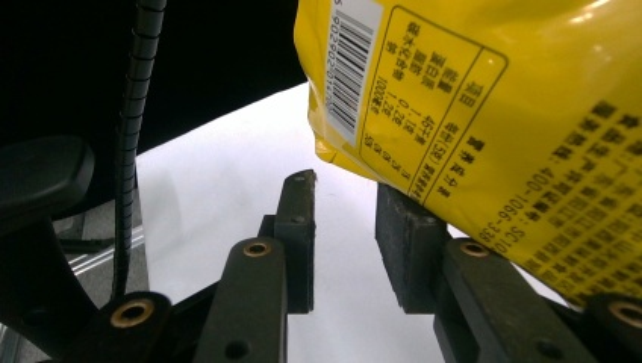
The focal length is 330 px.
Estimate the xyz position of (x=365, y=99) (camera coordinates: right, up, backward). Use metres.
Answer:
(0.010, 0.019, -0.076)

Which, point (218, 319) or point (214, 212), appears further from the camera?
point (214, 212)

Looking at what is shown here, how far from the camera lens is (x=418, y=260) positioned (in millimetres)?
80

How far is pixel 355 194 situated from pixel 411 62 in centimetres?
21.1

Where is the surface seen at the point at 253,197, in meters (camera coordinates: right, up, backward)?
(-0.059, -0.015, -0.294)

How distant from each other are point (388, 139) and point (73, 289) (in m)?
0.365

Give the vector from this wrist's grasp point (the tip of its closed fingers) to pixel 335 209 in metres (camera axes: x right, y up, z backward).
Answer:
(0.003, -0.016, -0.154)

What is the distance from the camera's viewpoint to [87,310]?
33.4cm

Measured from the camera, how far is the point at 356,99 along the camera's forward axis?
7.9cm

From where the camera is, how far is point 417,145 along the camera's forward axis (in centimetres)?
7.1

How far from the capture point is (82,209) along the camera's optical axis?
1222mm

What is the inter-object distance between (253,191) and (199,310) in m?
0.236

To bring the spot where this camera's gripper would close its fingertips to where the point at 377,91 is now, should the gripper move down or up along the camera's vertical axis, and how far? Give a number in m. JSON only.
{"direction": "up", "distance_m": 0.026}

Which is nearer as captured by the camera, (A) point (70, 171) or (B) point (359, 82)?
(B) point (359, 82)

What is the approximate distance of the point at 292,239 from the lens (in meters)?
0.078

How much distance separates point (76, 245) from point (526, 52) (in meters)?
1.456

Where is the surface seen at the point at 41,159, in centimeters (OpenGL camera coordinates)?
(-20.8, 1.6, -24.4)

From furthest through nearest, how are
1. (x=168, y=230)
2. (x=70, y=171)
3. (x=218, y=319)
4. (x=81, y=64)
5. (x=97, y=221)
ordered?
(x=97, y=221) → (x=81, y=64) → (x=168, y=230) → (x=70, y=171) → (x=218, y=319)

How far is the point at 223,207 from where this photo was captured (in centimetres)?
29.4

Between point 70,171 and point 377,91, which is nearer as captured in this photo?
point 377,91

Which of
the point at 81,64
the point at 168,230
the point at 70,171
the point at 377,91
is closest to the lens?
the point at 377,91

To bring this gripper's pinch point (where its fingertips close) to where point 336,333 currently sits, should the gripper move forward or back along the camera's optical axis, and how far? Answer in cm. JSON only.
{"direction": "forward", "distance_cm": 8.9}

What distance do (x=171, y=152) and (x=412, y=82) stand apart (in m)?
0.352

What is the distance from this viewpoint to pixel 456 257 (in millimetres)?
69

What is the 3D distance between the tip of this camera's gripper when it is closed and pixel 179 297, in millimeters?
189

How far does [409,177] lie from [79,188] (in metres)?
0.249

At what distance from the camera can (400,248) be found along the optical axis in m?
0.084
